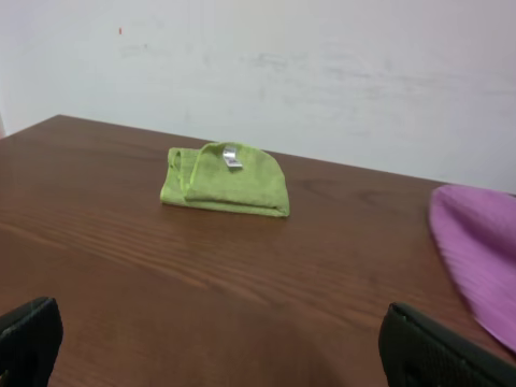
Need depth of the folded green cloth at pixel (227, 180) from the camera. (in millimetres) about 470 mm
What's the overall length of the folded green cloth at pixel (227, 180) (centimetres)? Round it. about 16 cm
